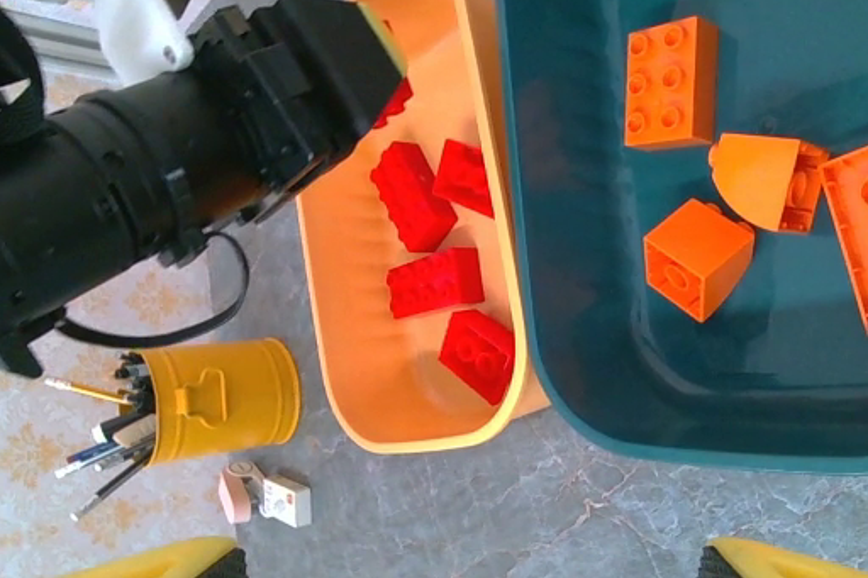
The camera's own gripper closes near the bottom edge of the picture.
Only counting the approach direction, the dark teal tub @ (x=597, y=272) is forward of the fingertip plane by 20.5 centimeters.
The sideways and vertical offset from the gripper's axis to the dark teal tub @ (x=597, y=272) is 5.7 centimeters right and 3.8 centimeters down.
